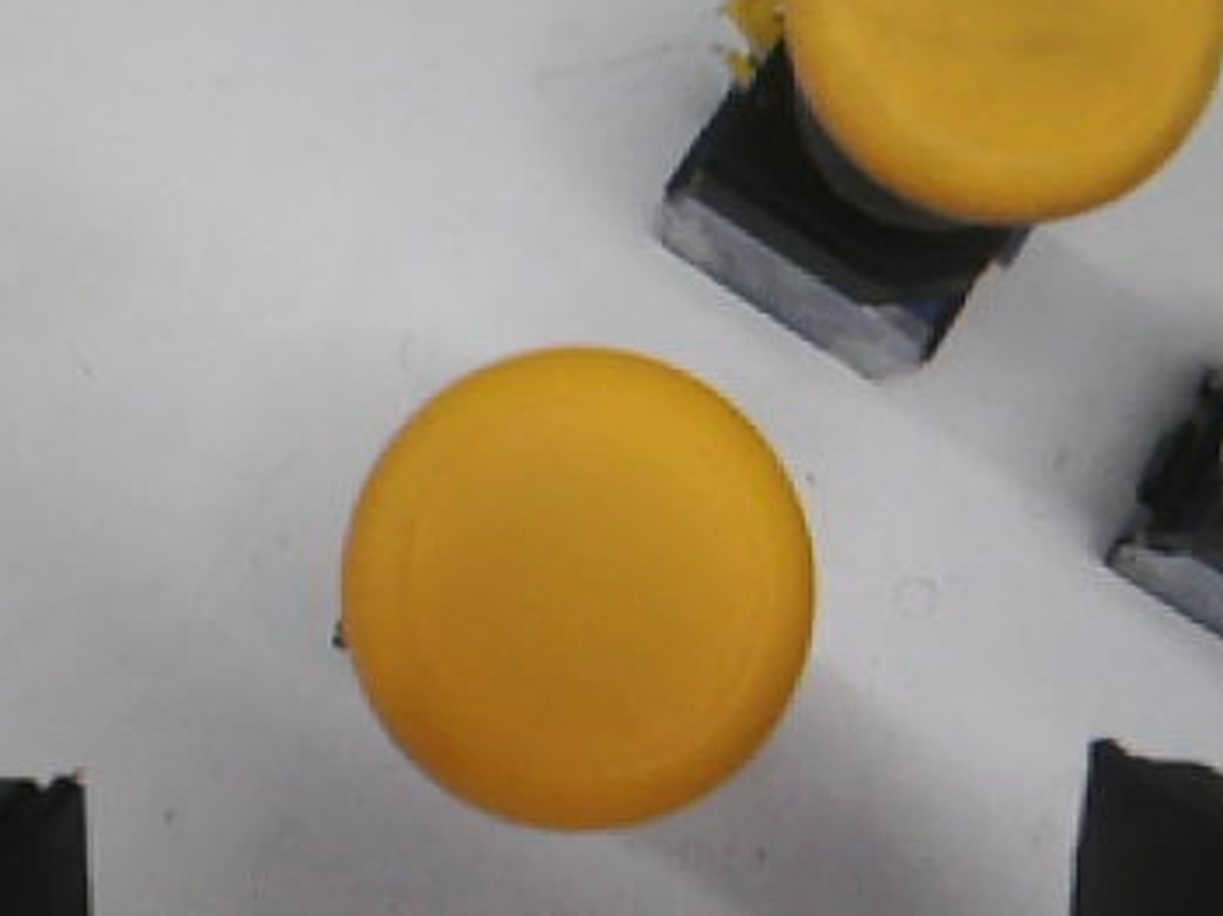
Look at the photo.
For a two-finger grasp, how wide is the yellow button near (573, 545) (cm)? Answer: Around 3.7 cm across.
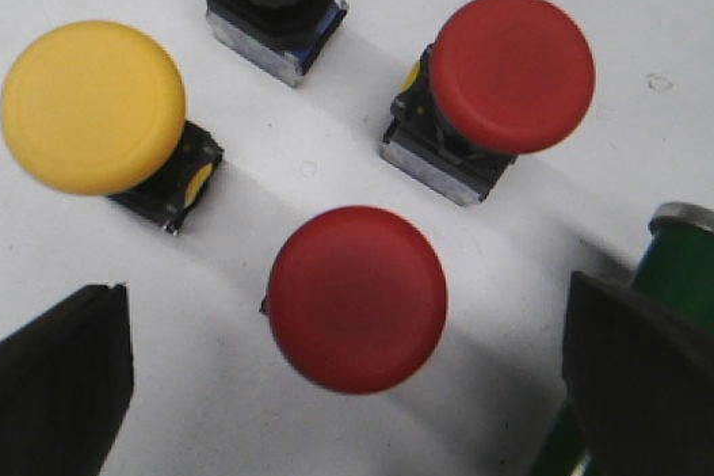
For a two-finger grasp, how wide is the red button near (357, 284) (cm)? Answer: Around 3.8 cm across.
